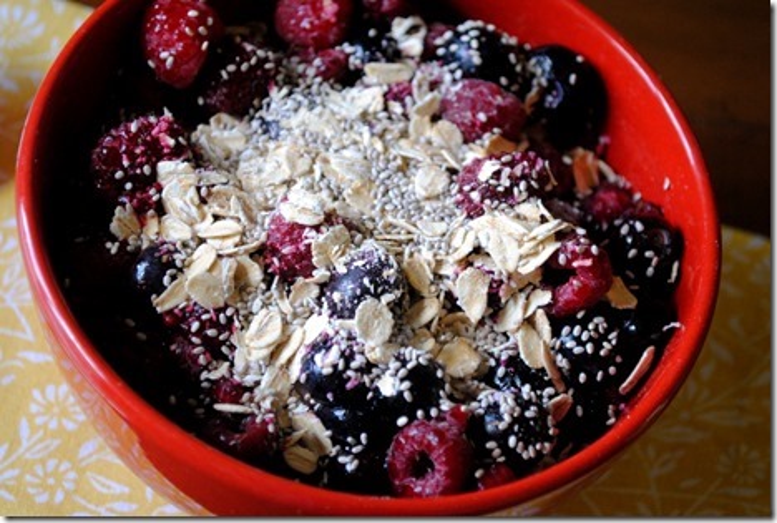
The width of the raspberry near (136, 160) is 1.7 cm.
